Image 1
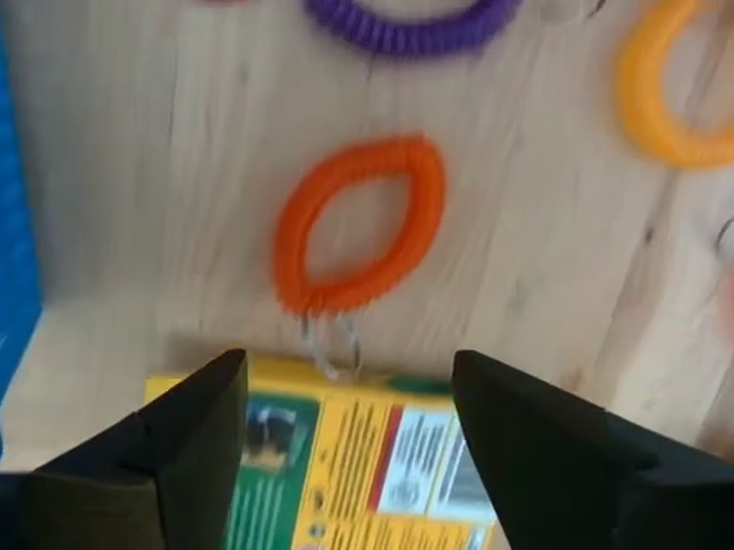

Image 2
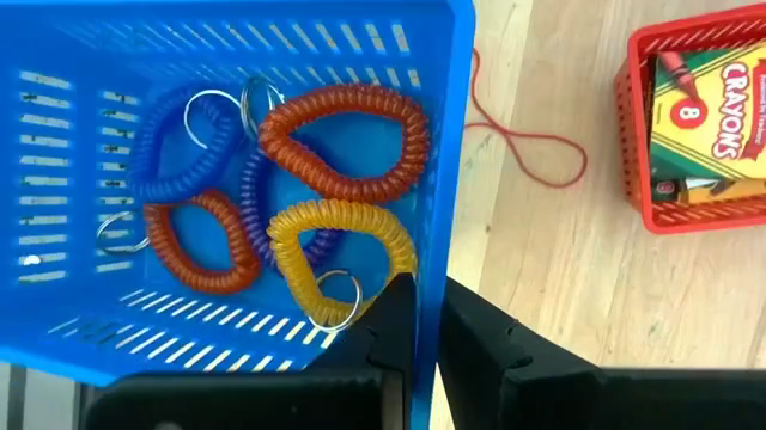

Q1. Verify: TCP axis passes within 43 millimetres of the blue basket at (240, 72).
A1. No

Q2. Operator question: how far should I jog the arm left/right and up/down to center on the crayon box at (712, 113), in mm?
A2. Right by 167 millimetres; up by 38 millimetres

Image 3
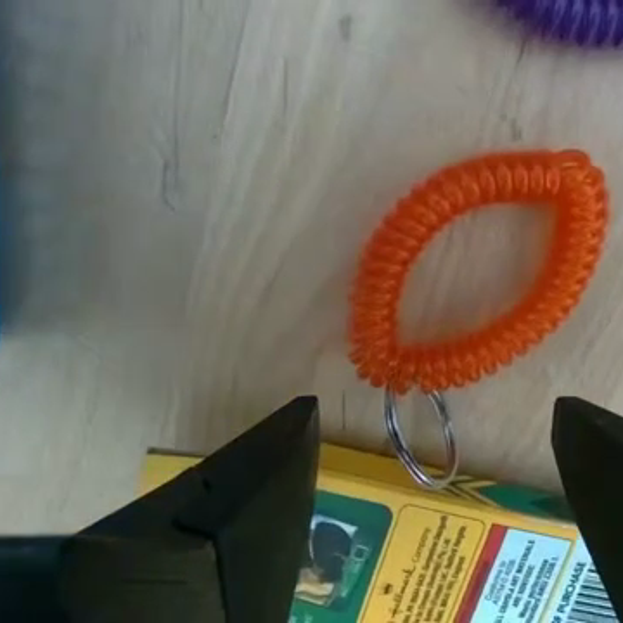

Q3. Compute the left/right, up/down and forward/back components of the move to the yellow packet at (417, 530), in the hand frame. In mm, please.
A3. Left by 4 millimetres; down by 28 millimetres; forward by 1 millimetre

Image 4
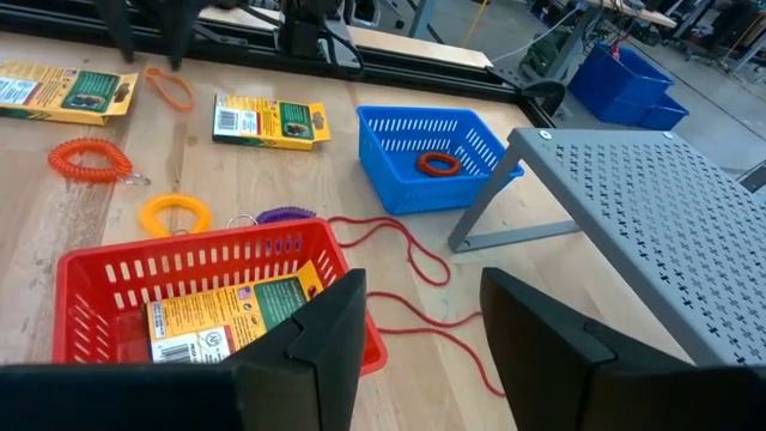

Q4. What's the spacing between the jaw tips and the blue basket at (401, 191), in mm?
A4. 241 millimetres

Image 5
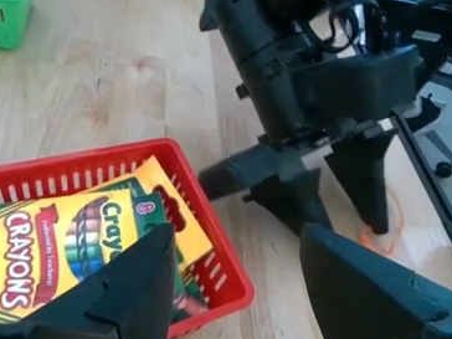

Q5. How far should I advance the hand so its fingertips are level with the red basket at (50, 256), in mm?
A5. 70 millimetres

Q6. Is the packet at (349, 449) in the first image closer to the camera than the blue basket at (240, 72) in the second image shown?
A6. Yes

